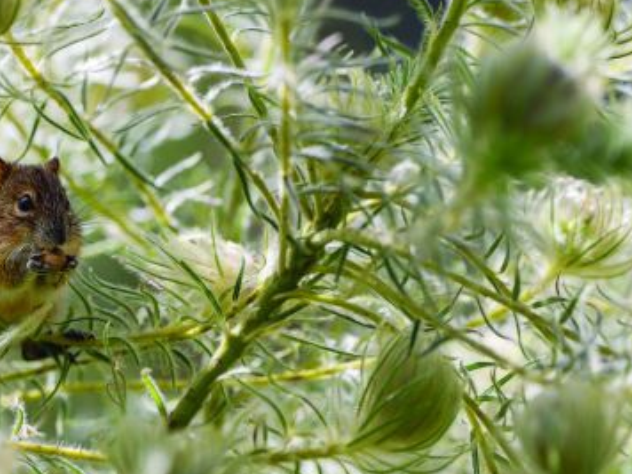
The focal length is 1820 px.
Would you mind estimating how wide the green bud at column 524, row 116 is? about 3.4 centimeters
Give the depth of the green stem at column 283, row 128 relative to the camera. about 57.6 centimeters
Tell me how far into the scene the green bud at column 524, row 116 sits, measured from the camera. about 49.2 centimeters
